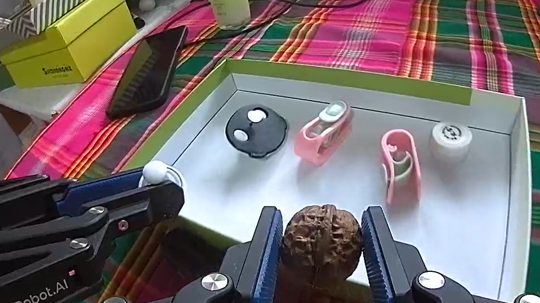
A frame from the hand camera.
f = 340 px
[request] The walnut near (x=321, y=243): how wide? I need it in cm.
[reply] about 3 centimetres
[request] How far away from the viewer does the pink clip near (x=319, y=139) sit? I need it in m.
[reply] about 0.22 metres
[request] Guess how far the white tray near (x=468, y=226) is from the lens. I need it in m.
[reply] about 0.18 metres
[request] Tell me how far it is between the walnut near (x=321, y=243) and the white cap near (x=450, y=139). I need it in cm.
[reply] about 13 centimetres
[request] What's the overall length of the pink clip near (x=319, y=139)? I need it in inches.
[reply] about 2 inches
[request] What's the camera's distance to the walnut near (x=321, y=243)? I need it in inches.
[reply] about 4 inches
